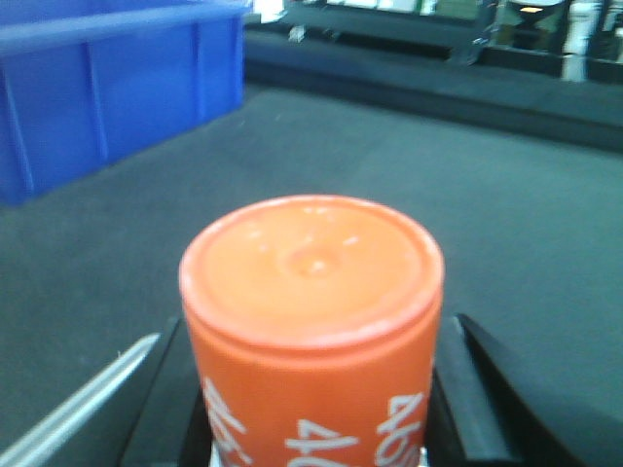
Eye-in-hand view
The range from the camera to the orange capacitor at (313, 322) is 6.6 centimeters.
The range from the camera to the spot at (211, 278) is 7.5 centimeters.
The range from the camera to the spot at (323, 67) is 91.9 centimeters.
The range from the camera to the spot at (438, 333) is 9.1 centimeters.
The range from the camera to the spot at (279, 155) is 66.5 centimeters.
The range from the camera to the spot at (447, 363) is 8.4 centimeters.
